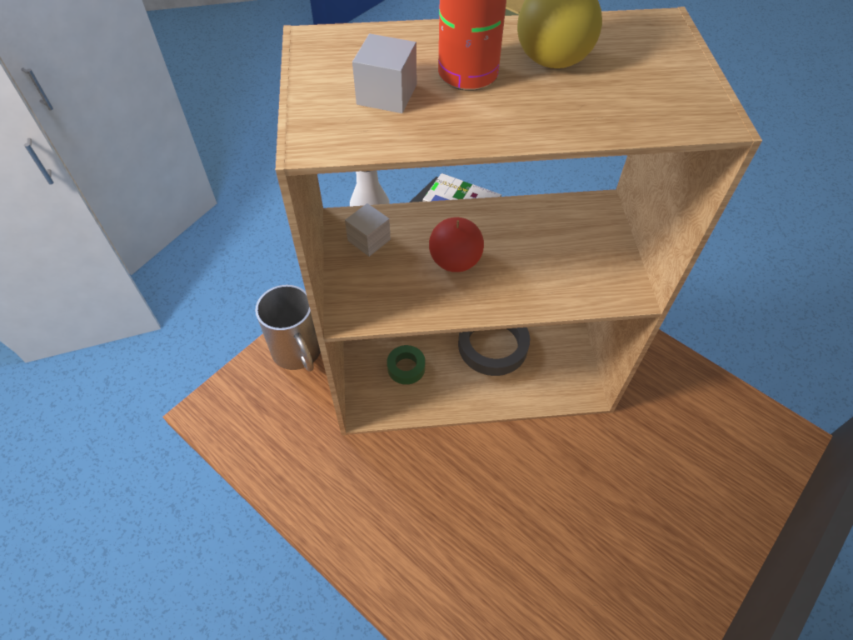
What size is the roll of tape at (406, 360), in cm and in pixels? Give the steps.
Physical size ≈ 6.1 cm
Edges: (406, 345), (406, 384)
Size in pixels = 384 − 345 = 39 px
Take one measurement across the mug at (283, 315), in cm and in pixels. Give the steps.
Physical size ≈ 12.8 cm
Edges: (276, 286), (297, 369)
Size in pixels = √((297 − 276)² + (369 − 286)²) = 86 px
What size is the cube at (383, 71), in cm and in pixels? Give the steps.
Physical size ≈ 5.7 cm
Edges: (377, 109), (390, 37)
Size in pixels = √((390 − 377)² + (109 − 37)²) = 73 px
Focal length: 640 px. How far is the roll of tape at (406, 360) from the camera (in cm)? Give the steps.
Depth = focal length × physical size ÷ size in pixels = 640 × 6.1 ÷ 39 = 100.1 cm
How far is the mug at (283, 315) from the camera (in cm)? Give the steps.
Depth = focal length × physical size ÷ size in pixels = 640 × 12.8 ÷ 86 = 95.3 cm
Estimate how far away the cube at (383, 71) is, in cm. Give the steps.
Depth = focal length × physical size ÷ size in pixels = 640 × 5.7 ÷ 73 = 50.0 cm
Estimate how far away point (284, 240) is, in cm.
216.2
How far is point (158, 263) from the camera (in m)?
2.102
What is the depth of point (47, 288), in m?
1.686
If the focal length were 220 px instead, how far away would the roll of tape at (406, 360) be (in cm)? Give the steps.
Depth = focal length × physical size ÷ size in pixels = 220 × 6.1 ÷ 39 = 34.4 cm
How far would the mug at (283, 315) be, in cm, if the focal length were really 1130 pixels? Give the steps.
Depth = focal length × physical size ÷ size in pixels = 1130 × 12.8 ÷ 86 = 168.2 cm
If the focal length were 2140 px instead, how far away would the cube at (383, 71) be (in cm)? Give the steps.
Depth = focal length × physical size ÷ size in pixels = 2140 × 5.7 ÷ 73 = 167.1 cm
